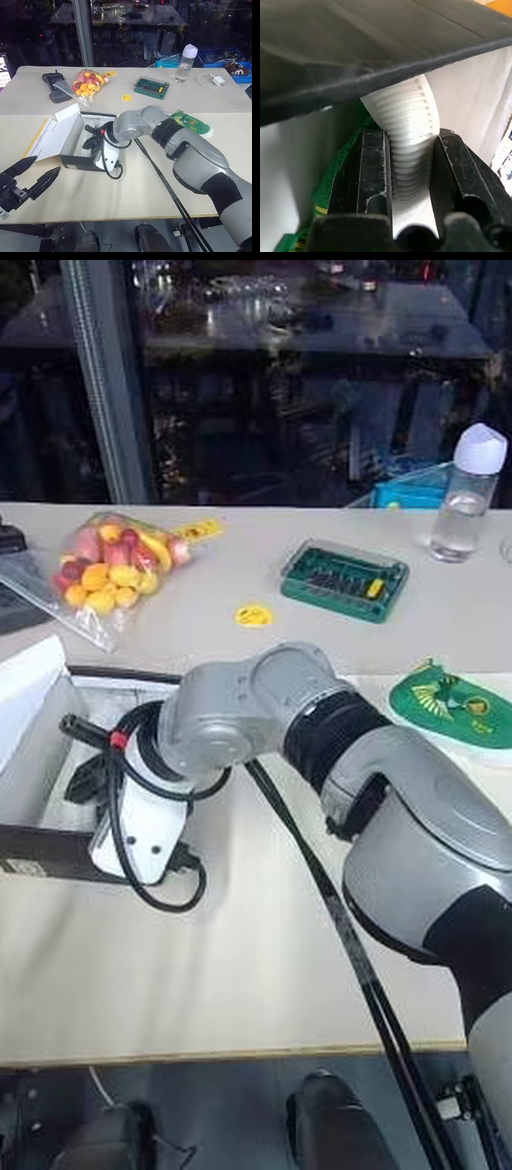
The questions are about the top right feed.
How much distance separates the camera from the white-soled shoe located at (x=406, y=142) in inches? The depth is 3.2 in.
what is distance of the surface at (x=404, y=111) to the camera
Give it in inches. 3.1 in, roughly.
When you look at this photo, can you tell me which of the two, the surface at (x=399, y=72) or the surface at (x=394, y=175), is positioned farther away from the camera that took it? The more distant is the surface at (x=394, y=175).
